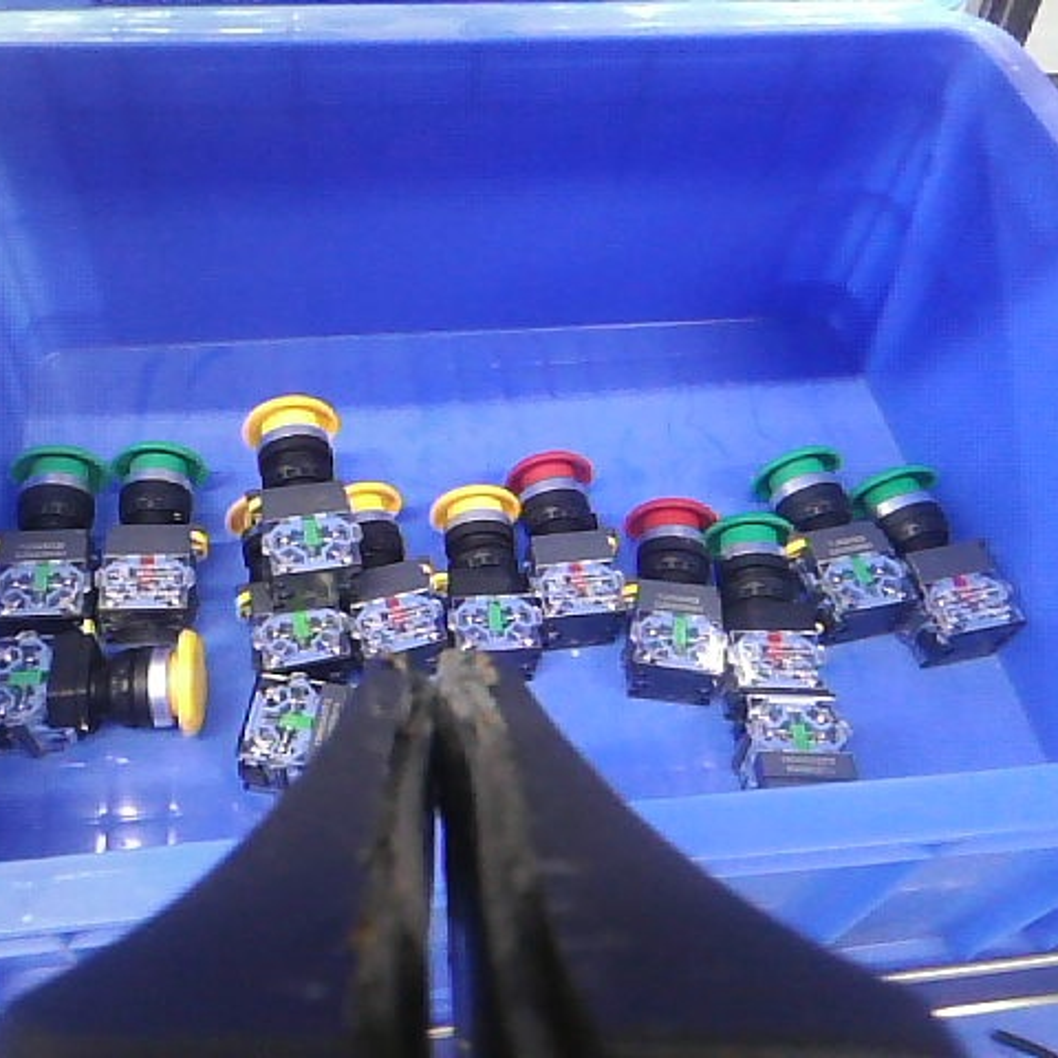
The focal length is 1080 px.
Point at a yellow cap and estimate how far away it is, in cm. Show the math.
Location: (294, 408)
Edges: (243, 426), (333, 411)
Apparent span = sqrt((333 - 243)^2 + (426 - 411)^2) = 91 px
Real span: about 3.6 cm
Depth = focal length * real span / apparent span = 1080 * 3.6 / 91 = 42.7 cm
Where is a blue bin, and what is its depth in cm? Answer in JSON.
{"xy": [682, 243], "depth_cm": 50.8}
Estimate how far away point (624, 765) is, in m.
0.406
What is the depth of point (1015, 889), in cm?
30.4
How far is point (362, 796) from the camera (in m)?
0.091
